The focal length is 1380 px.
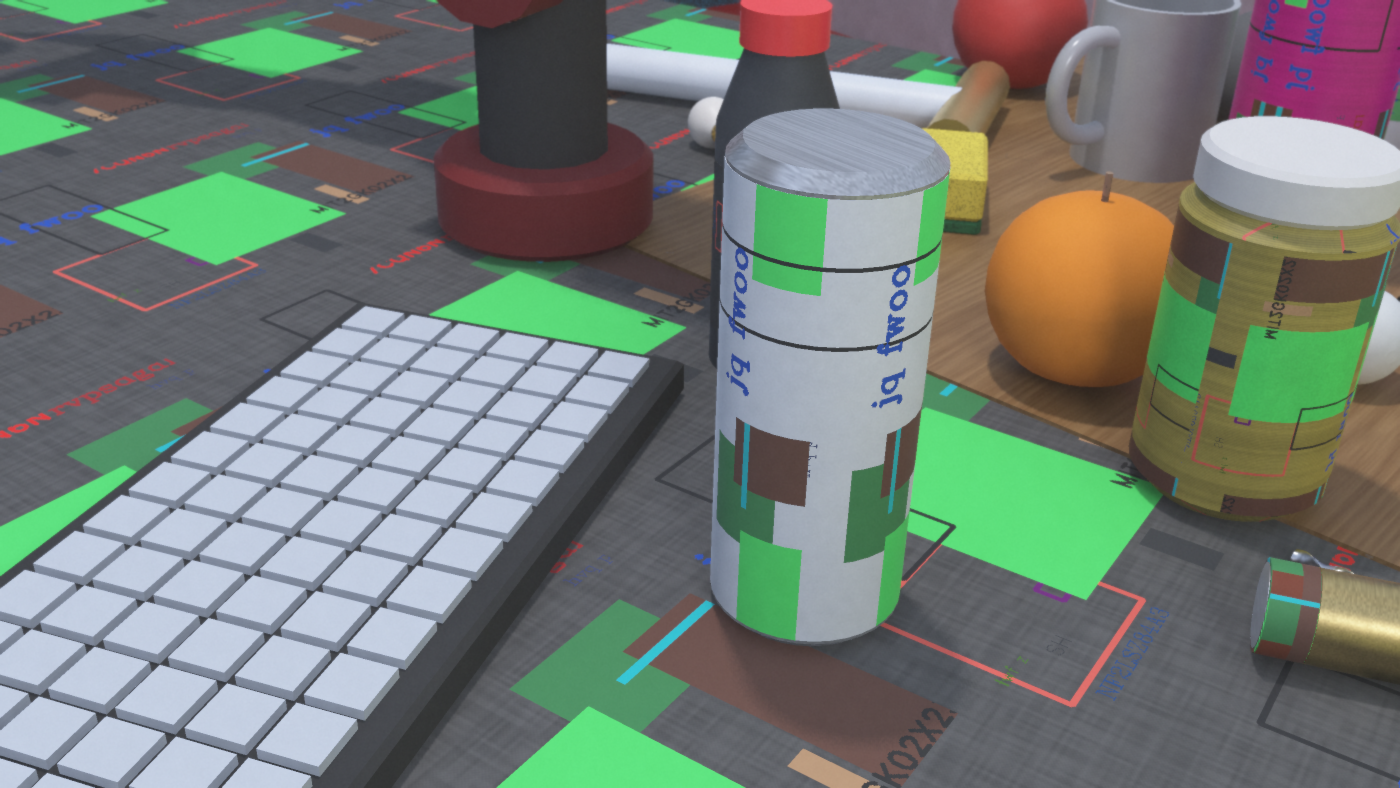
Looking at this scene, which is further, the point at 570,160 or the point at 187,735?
the point at 570,160

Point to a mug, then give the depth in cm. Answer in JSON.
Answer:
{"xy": [1144, 86], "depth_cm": 66.1}

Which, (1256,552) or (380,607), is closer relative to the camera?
(380,607)

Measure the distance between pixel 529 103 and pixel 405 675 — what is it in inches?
11.62

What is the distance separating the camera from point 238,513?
1.284ft

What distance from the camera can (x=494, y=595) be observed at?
364 mm

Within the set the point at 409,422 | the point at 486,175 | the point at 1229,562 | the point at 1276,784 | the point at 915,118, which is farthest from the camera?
the point at 915,118

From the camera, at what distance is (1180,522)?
427 mm

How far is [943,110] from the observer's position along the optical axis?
0.69 meters

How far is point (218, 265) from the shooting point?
574mm

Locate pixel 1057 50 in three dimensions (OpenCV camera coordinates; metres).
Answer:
(0.201, -0.193, 0.776)

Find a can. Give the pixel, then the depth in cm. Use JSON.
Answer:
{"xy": [821, 367], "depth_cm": 32.5}

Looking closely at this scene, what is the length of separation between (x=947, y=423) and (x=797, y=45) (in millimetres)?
137

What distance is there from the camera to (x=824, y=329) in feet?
1.05

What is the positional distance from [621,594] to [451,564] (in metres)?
0.05

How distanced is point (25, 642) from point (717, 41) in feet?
2.13

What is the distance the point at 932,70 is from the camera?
0.85 metres

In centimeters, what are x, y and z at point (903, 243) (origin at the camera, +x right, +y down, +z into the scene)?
(4.6, -3.4, 31.3)

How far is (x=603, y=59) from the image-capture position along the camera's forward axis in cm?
57.7
